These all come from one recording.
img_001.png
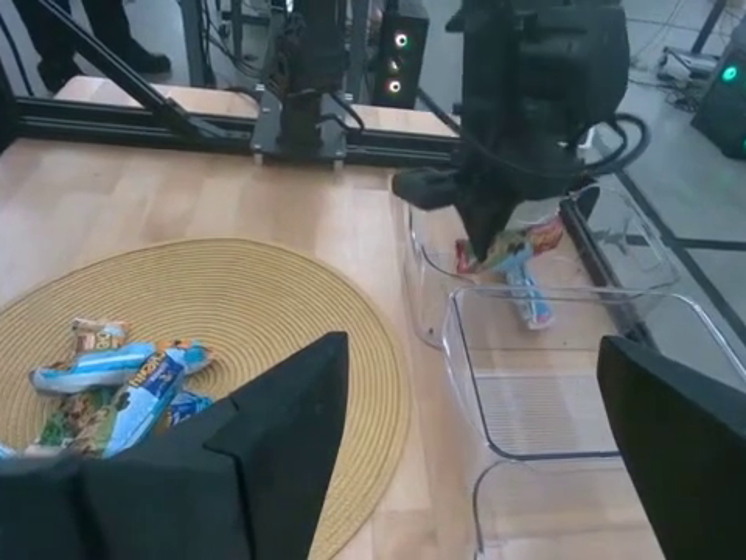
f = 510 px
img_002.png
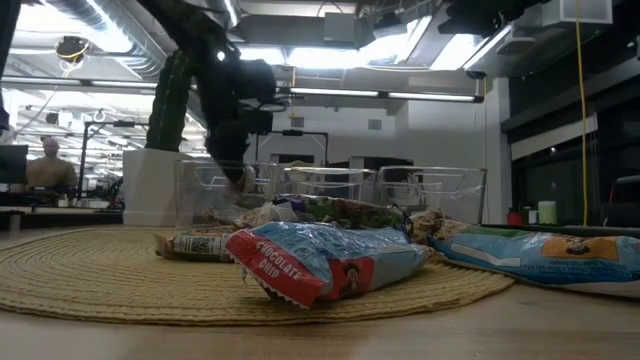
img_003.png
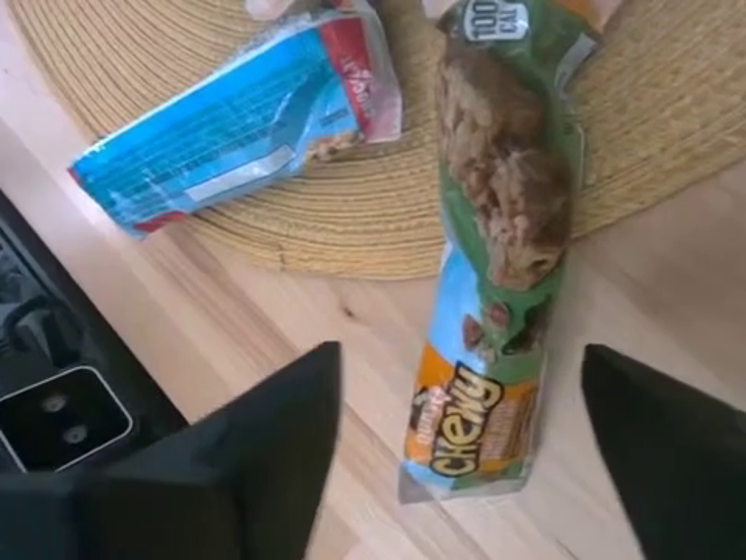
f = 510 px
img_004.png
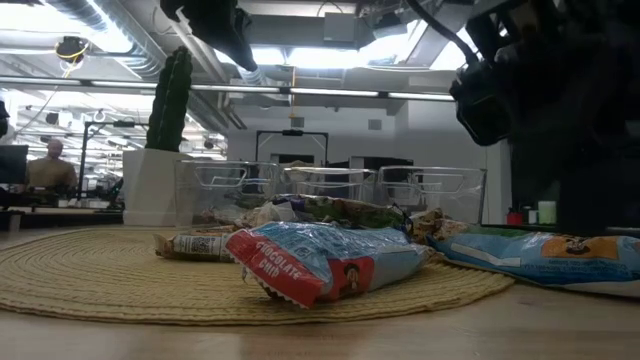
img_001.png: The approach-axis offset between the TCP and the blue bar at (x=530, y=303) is 38.1 centimeters.
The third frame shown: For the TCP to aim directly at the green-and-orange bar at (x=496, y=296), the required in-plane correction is 0.4 centimeters to the right and 1.5 centimeters up.
